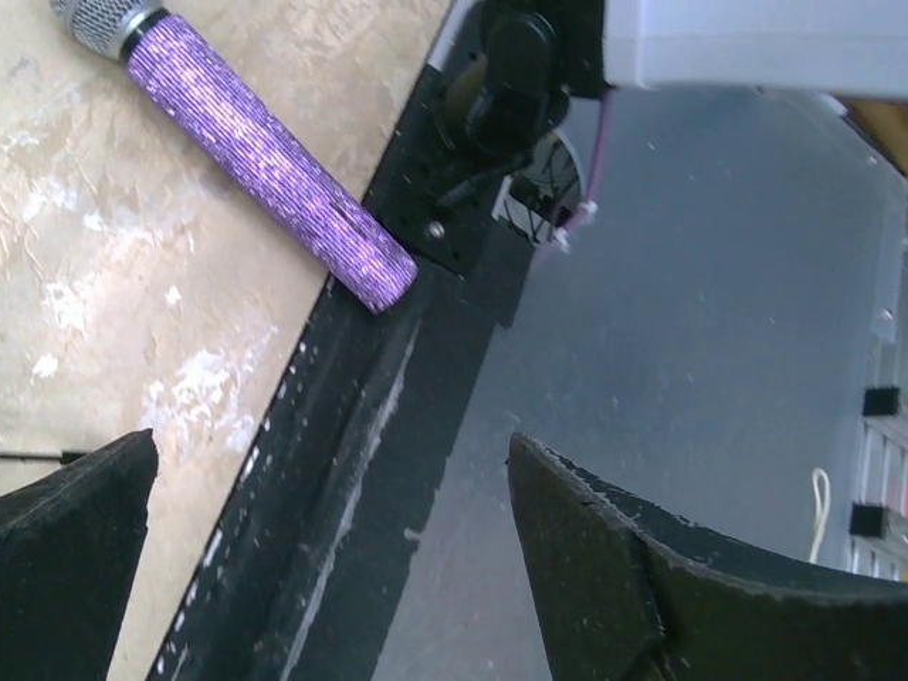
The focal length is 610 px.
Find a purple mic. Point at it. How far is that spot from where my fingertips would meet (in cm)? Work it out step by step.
Where the fingertips would meet: pixel (331, 446), depth ≈ 14.8 cm
Purple mic: pixel (126, 29), depth ≈ 29.3 cm
Forward = object depth - fingertip depth = 29.3 - 14.8 = 14.5 cm
Right of the fingertips ≈ -10.7 cm
Down from the fingertips ≈ -17.8 cm
Distance = √(forward² + right² + down²) = √(14.5² + (-10.7)² + (-17.8)²) = 25.3 cm
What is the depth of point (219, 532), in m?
0.312
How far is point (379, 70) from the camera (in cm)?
39.9
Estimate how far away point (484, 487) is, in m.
0.376
